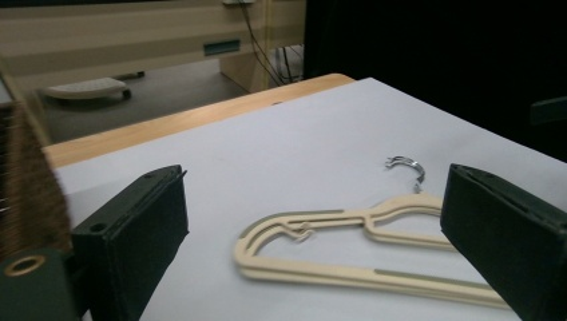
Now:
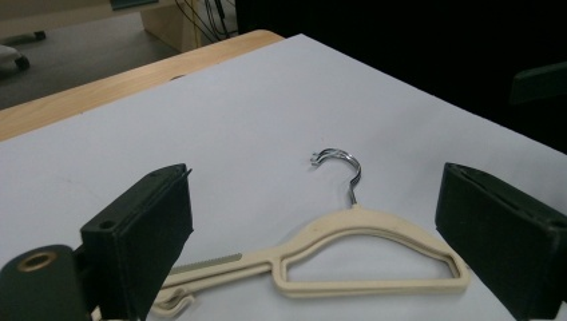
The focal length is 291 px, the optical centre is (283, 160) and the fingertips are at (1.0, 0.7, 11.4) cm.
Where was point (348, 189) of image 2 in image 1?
[414, 185]
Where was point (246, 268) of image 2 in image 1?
[347, 219]
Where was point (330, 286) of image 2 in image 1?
[407, 236]
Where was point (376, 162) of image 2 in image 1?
[435, 169]
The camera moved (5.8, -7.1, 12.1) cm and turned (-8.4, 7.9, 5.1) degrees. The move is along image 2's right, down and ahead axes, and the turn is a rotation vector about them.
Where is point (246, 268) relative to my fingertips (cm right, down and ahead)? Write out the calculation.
In image 1: (347, 219)
Lens distortion: small
Without the rotation = (347, 219) rotated by (8.4, -7.9, -5.1) degrees = (308, 171)
Disparity in y = 171 − 268 = -97 px
Pixels from centre = 171 − 160 = 11 px
Depth = (focal length × move down − pixels from centre × move ahead) / disparity = (291 × (-7.1) − 11 × 12.1) / (-97) = (-2066.1 − 133.1) / (-97) = -2199.2 / (-97) = 22.7 cm
Right of the camera = (x − centre x) × depth / focal length = (246 − 283) × 22.7 / 291 = -2.9 cm
Down from the camera = (y − centre y) × depth / focal length = (268 − 160) × 22.7 / 291 = 8.4 cm
From the fingertips = (right, down, depth) − fingertips = (-2.9, 8.4, 22.7) − (1.0, 0.7, 11.4) = (-3.9, 7.7, 11.3) cm
Is that point where the fingertips would close? no
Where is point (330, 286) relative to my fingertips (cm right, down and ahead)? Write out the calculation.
In image 1: (407, 236)
Lens distortion: small
Without the rotation = (407, 236) rotated by (8.4, -7.9, -5.1) degrees = (364, 181)
Disparity in y = 181 − 286 = -105 px
Pixels from centre = 181 − 160 = 21 px
Depth = (focal length × move down − pixels from centre × move ahead) / disparity = (291 × (-7.1) − 21 × 12.1) / (-105) = (-2066.1 − 254.1) / (-105) = -2320.2 / (-105) = 22.1 cm
Right of the camera = (x − centre x) × depth / focal length = (330 − 283) × 22.1 / 291 = 3.6 cm
Down from the camera = (y − centre y) × depth / focal length = (286 − 160) × 22.1 / 291 = 9.6 cm
From the fingertips = (right, down, depth) − fingertips = (3.6, 9.6, 22.1) − (1.0, 0.7, 11.4) = (2.6, 8.9, 10.7) cm
Is that point where the fingertips would close? no
